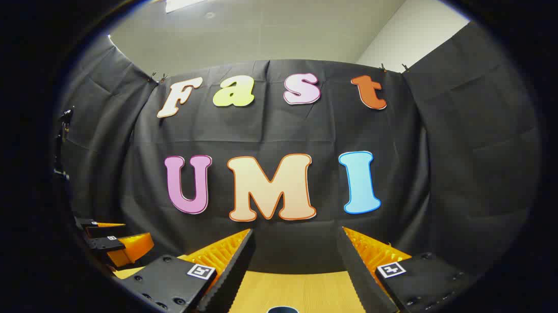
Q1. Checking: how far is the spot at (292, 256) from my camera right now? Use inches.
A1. Approximately 22.6 inches.

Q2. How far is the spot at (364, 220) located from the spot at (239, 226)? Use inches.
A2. Approximately 21.0 inches.

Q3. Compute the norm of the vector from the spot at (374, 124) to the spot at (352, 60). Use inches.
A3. Approximately 85.9 inches.

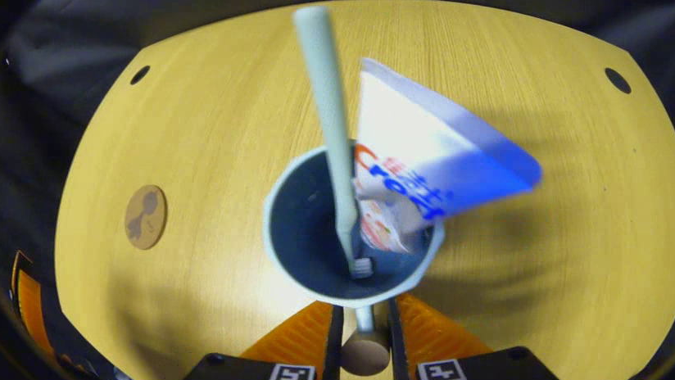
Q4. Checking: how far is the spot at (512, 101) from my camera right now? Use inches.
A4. Approximately 8.3 inches.

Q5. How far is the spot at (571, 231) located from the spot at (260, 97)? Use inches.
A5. Approximately 13.8 inches.

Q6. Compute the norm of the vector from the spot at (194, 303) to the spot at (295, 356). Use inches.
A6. Approximately 7.4 inches.

